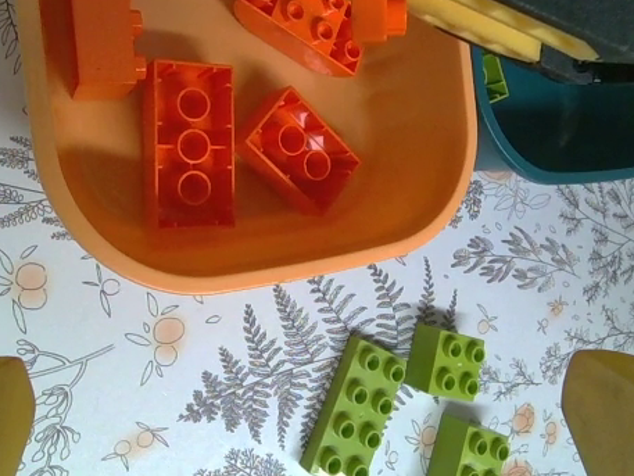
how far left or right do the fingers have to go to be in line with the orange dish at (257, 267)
1.2 cm left
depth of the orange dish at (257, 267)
17.6 cm
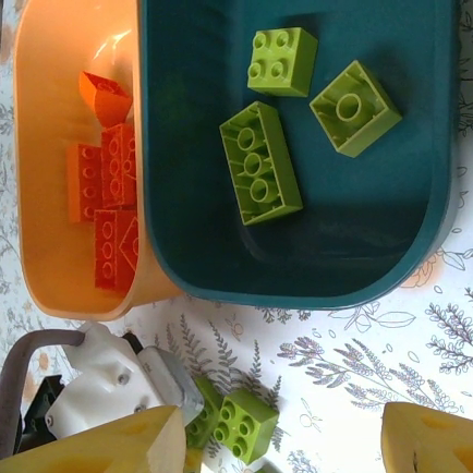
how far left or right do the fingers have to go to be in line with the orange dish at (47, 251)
18.8 cm left
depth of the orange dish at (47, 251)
34.7 cm
